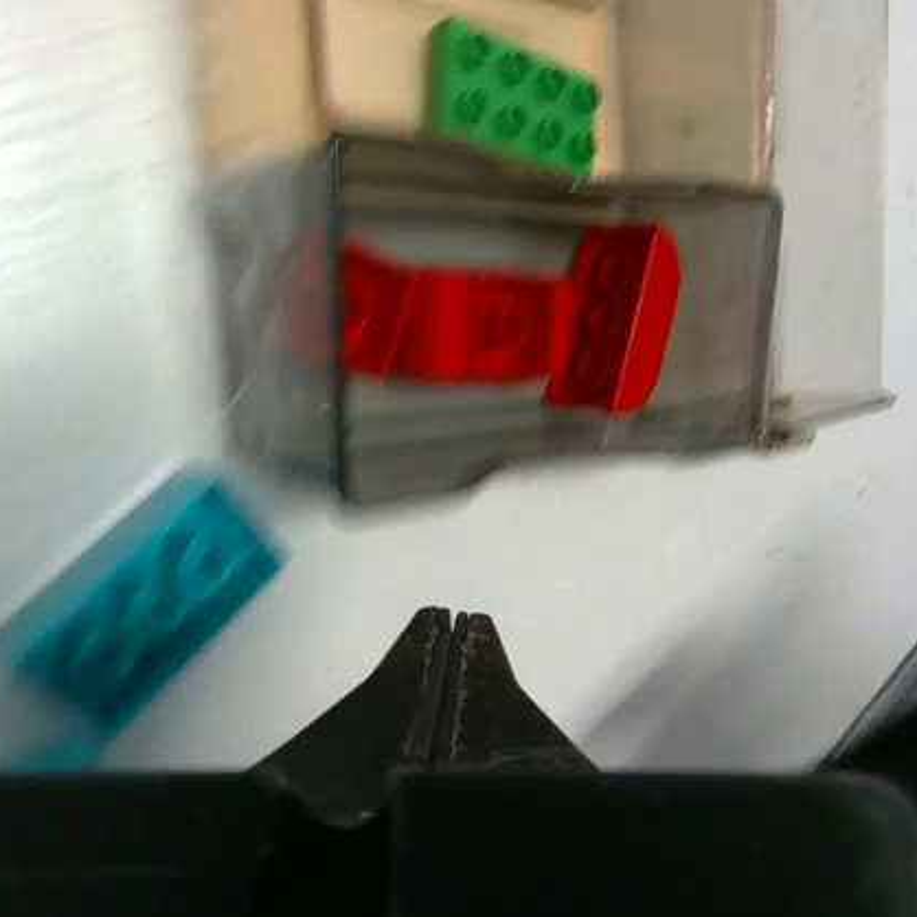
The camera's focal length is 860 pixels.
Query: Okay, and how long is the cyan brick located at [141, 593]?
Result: 6.2 centimeters
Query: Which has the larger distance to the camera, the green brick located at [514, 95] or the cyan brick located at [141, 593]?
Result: the green brick
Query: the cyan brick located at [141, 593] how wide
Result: 3.6 centimeters
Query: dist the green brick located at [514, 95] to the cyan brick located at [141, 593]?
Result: 18.6 centimeters
